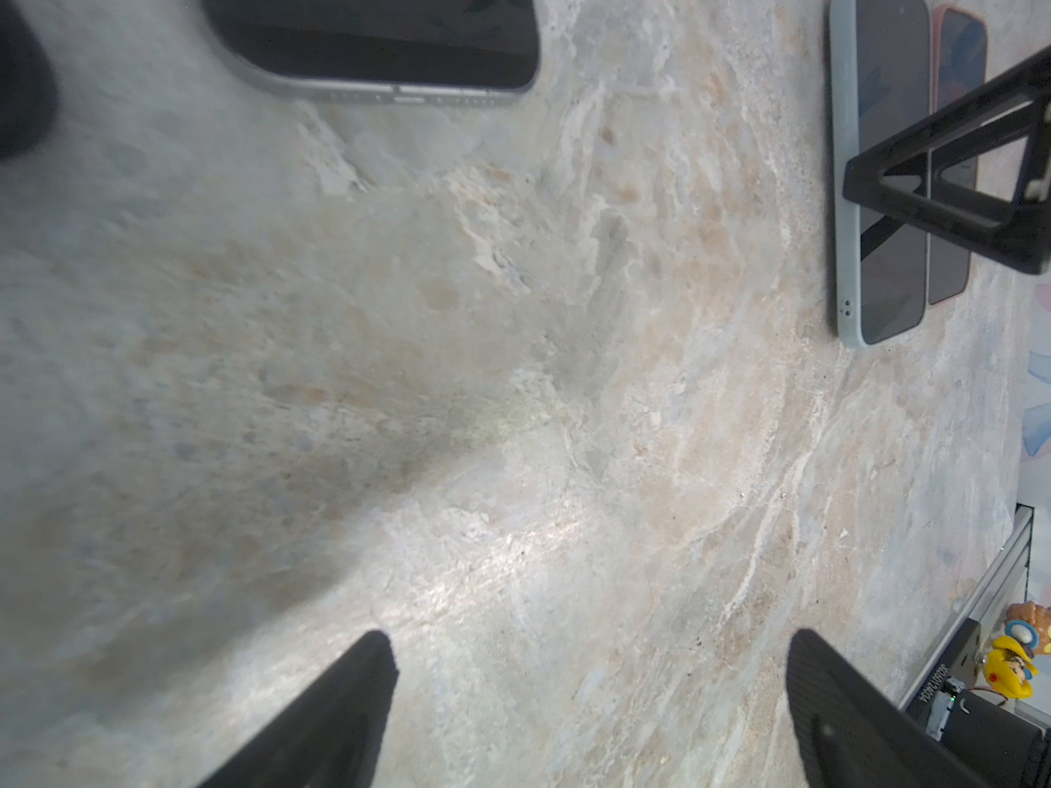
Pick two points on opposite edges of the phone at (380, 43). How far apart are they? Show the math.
True span ≈ 6.9 cm
Edge pixels: (216, 43), (539, 43)
Apparent span = 539 - 216 = 323 px
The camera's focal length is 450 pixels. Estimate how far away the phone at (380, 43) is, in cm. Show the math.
Distance from the camera = focal length * true span / apparent span = 450 * 6.9 / 323 = 9.6 cm
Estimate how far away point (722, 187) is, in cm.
17.2
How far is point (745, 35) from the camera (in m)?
0.169
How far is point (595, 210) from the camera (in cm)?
14.0
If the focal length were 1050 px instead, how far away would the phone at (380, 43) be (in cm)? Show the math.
Distance from the camera = focal length * true span / apparent span = 1050 * 6.9 / 323 = 22.4 cm
